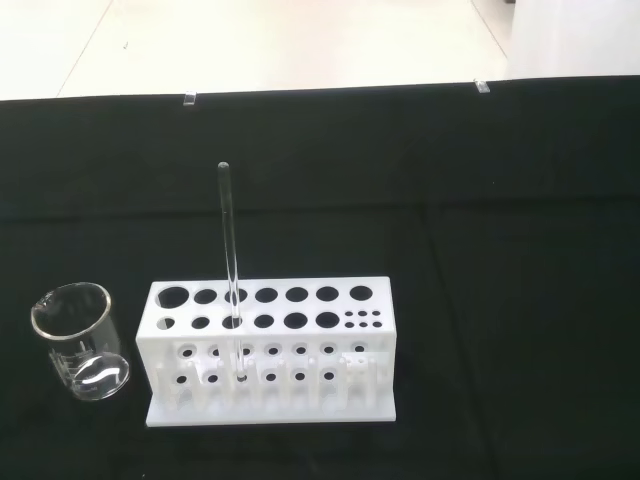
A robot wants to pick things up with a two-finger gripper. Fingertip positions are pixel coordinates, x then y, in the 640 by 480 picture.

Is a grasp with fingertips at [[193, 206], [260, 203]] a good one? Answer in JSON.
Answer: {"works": true}

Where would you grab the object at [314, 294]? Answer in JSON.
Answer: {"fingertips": [[202, 214], [261, 192]]}

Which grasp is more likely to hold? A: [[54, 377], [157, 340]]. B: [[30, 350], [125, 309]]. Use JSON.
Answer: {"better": "B", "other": "slips"}

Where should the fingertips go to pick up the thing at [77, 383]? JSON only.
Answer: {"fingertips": [[29, 350], [127, 310]]}

